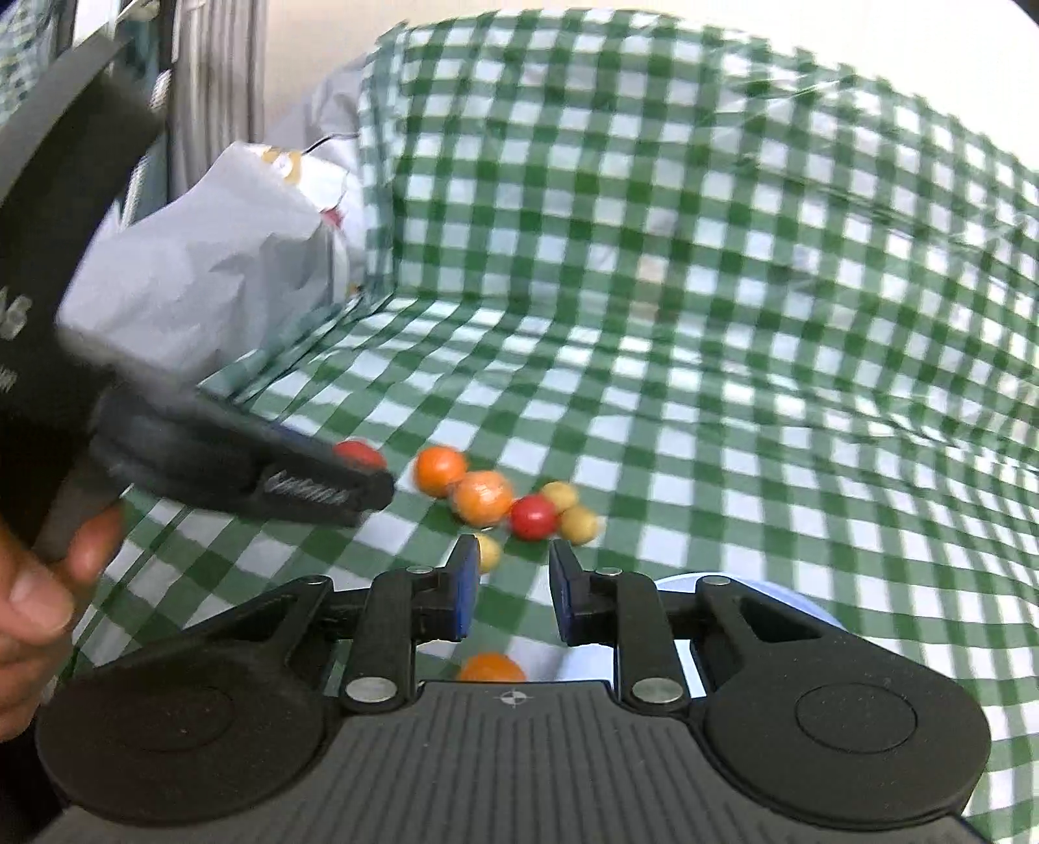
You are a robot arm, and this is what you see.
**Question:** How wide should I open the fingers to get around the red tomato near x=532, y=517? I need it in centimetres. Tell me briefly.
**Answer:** Looks like 3.2 cm.

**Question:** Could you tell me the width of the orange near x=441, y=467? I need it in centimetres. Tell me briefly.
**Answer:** 3.3 cm

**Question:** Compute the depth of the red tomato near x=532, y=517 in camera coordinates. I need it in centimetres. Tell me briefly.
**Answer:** The depth is 32.1 cm.

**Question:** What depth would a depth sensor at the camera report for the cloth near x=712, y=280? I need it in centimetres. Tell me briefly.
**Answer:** Approximately 51.9 cm.

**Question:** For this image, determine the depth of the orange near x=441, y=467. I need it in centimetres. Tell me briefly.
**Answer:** Depth: 33.5 cm.

